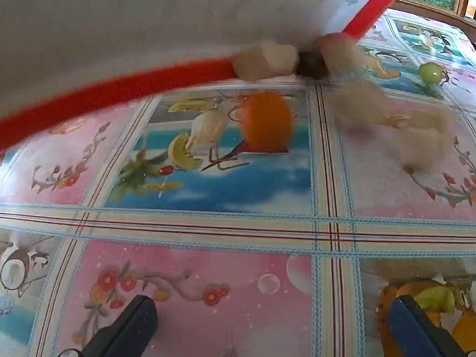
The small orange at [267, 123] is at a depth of 15.6 centimeters.
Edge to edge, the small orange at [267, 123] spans 3.2 centimeters.
